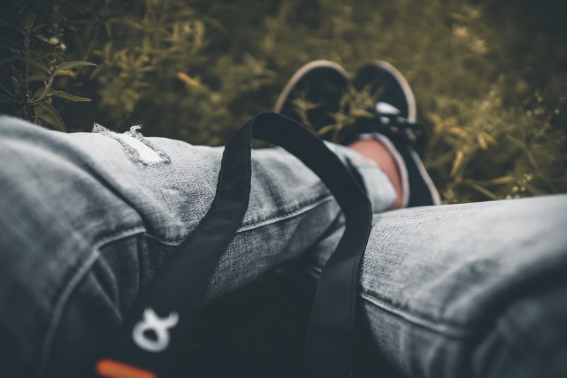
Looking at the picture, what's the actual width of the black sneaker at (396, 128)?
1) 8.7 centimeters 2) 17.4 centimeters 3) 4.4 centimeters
1
